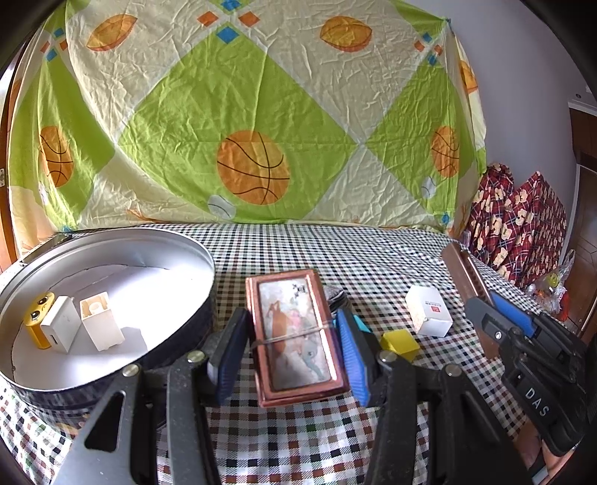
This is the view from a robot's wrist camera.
Query: What's the z-distance of the round metal tin near (112, 239) from the camera? Answer in millimeters. Format: JSON
Result: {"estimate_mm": 246}
Query: What's the distance to the yellow cube near (399, 345) from the camera position? Answer in millimeters. Format: JSON
Result: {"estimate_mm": 174}
Query: Roughly how much farther back than the spot at pixel (326, 374) is the spot at pixel (130, 153)? Answer in millimeters. Format: JSON
Result: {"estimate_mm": 263}
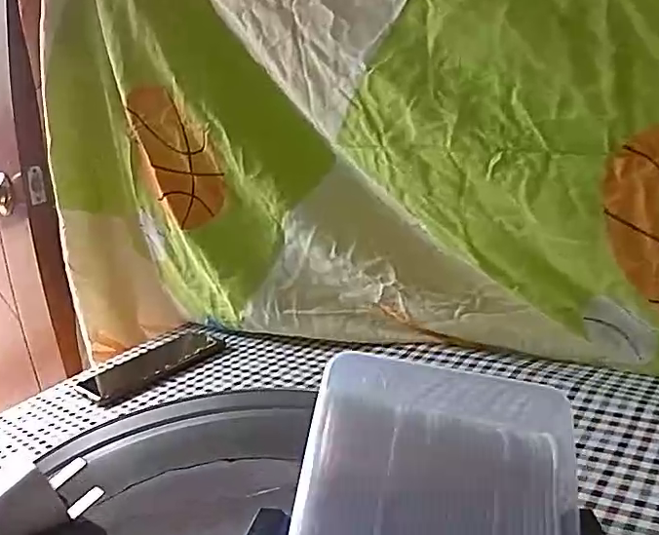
Query: What's the z-distance of the spot at pixel (224, 173) from the camera? Answer in millimeters. Format: JSON
Result: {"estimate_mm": 606}
Query: What's the distance to the spot at pixel (123, 125) from the camera position? Answer in millimeters. Format: JSON
Result: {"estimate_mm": 664}
Query: Roughly how much farther back than the spot at pixel (248, 76) is the spot at pixel (14, 132)? Answer in millimeters. Format: JSON
Result: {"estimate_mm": 179}
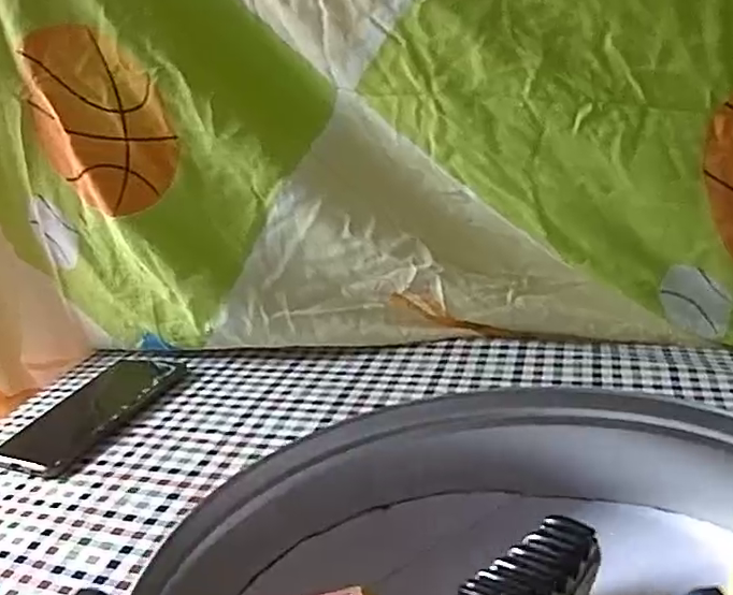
Query: What's the z-distance of the spot at pixel (241, 536) from the camera? Answer in millimeters. Format: JSON
Result: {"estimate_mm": 232}
Query: What's the distance to the spot at pixel (729, 475) from the camera position? Answer in millimeters. Format: JSON
Result: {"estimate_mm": 240}
Query: Roughly how much farther back than the round metal tray near (523, 415) is the spot at pixel (408, 188)? Answer in millimeters. Format: JSON
Result: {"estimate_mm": 187}
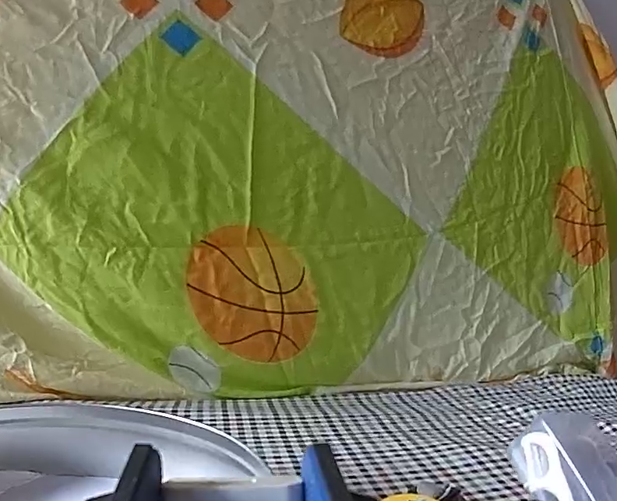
Query: What's the z-distance of the patterned sheet near (182, 155) from the camera? Answer in millimeters. Format: JSON
Result: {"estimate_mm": 507}
Query: What's the distance to the spot at pixel (382, 489) from the camera position? Answer in millimeters. Format: JSON
Result: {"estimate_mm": 330}
